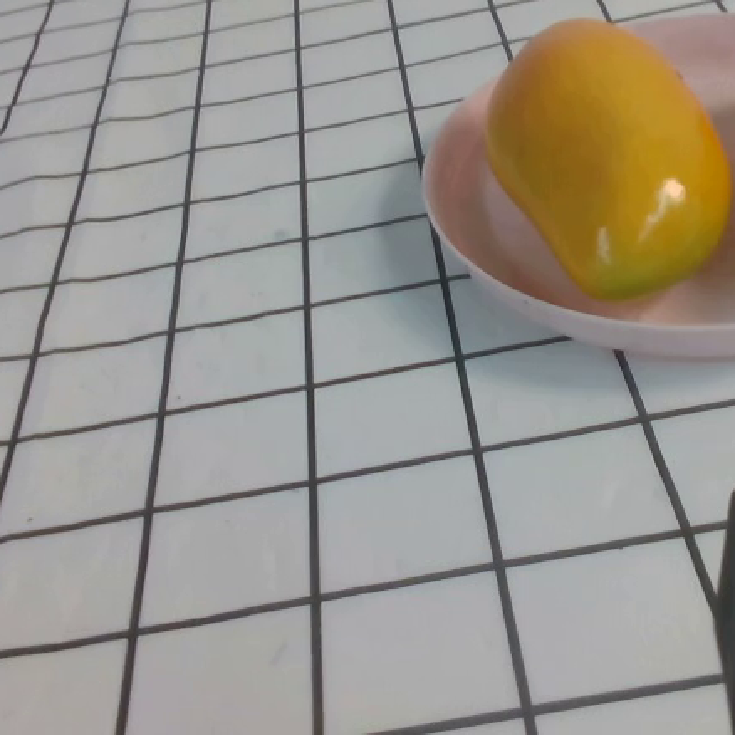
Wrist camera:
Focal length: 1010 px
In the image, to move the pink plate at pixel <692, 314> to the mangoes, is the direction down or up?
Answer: Up.
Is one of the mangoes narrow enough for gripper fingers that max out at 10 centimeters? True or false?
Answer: True.
